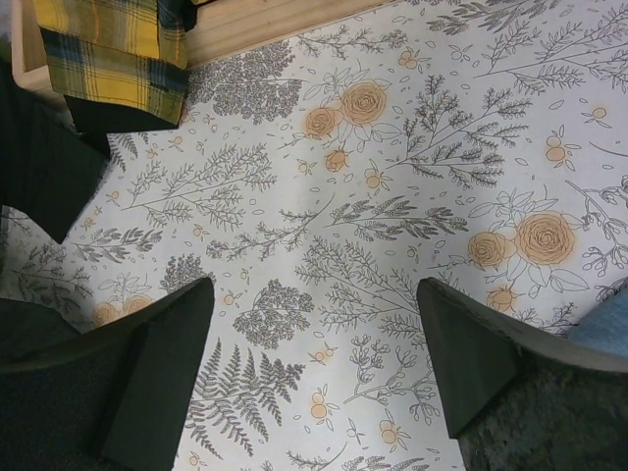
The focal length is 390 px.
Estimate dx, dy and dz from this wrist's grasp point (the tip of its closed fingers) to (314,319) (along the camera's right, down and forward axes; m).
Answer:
(-0.002, 0.048, 0.172)

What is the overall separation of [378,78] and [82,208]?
1.061 feet

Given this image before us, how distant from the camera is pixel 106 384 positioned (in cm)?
7.7

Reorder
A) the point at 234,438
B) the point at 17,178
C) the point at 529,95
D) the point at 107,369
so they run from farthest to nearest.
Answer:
the point at 17,178 > the point at 234,438 > the point at 529,95 > the point at 107,369

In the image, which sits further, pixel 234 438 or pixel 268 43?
pixel 268 43

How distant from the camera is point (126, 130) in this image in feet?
1.290

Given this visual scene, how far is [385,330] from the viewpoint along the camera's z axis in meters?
0.304

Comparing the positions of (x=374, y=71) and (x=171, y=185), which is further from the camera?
(x=171, y=185)

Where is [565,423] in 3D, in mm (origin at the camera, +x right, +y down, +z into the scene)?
(41, 30, 63)

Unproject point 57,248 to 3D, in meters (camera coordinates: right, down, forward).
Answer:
(-0.277, 0.009, 0.405)

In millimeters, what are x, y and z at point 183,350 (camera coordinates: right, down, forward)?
(-41, 34, 118)

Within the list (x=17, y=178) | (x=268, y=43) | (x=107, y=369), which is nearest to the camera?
(x=107, y=369)

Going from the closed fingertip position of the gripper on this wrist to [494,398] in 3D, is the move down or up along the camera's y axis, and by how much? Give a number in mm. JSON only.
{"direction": "down", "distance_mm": 18}

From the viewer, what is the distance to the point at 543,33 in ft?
0.989

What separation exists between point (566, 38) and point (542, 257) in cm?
17.3

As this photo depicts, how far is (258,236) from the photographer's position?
345 millimetres

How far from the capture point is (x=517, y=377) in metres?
0.077

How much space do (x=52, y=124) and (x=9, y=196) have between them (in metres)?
0.121

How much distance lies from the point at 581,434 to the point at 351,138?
0.976 feet

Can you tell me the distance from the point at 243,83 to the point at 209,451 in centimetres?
33.8

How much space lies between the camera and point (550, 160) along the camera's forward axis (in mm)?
288

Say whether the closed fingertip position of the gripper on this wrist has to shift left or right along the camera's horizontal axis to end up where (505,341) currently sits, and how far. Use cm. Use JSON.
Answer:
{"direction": "right", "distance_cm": 4.2}

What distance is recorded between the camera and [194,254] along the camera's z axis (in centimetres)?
36.0

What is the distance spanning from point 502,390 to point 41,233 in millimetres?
477

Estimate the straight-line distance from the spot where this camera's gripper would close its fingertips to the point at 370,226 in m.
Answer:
0.178

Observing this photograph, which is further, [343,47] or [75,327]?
[75,327]

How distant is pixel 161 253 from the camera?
370 millimetres
